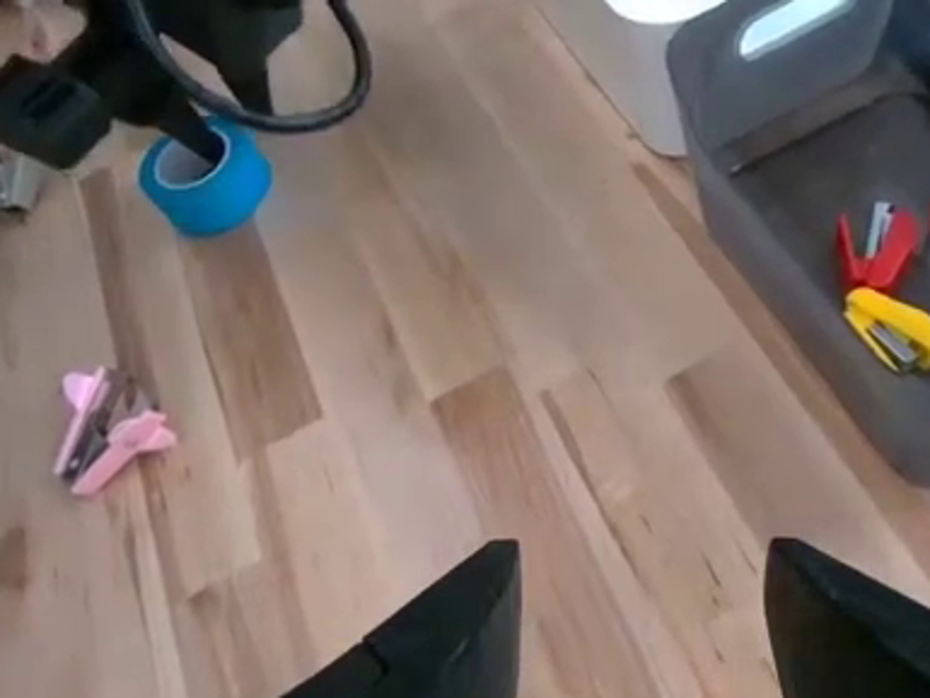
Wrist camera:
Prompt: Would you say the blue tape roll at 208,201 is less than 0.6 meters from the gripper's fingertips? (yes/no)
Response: yes

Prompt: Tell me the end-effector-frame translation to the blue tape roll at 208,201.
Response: 0.198 meters to the left, 0.028 meters up and 0.312 meters forward

